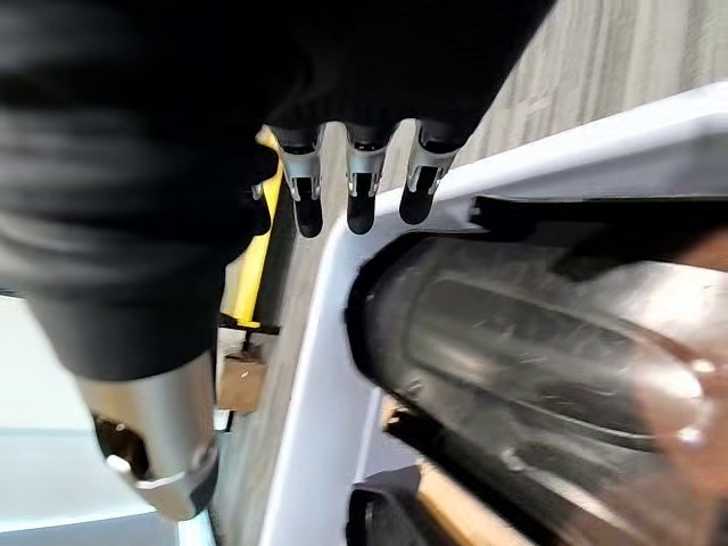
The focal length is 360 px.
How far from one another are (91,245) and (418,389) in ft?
0.65

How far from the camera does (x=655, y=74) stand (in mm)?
589

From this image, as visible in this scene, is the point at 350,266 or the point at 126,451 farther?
the point at 350,266

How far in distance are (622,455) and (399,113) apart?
0.490 ft

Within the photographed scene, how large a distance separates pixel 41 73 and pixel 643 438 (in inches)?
7.36

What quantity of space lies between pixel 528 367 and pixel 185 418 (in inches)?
5.89

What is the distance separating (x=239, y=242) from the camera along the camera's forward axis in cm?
6.5

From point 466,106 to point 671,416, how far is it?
0.13m

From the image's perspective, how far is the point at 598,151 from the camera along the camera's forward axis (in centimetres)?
14.3

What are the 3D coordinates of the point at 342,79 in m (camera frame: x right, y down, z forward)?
(-0.001, -0.038, 0.065)

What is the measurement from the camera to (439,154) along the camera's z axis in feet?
0.41

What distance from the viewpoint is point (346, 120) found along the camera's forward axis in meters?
0.08

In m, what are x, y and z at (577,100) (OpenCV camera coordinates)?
(0.439, -0.362, 0.683)

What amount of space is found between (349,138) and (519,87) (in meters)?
0.84

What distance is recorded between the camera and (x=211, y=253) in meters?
0.06

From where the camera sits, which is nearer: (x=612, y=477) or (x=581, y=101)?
(x=612, y=477)

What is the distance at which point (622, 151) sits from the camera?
0.14m

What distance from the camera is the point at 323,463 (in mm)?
323

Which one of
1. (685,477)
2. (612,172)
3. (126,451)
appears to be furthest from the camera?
(612,172)

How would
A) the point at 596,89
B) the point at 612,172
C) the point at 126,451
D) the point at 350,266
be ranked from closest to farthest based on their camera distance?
the point at 126,451 < the point at 612,172 < the point at 350,266 < the point at 596,89

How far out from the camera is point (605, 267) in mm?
152

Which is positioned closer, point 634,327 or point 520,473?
point 634,327

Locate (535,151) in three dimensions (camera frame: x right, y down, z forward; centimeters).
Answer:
(8.8, -6.4, 16.7)
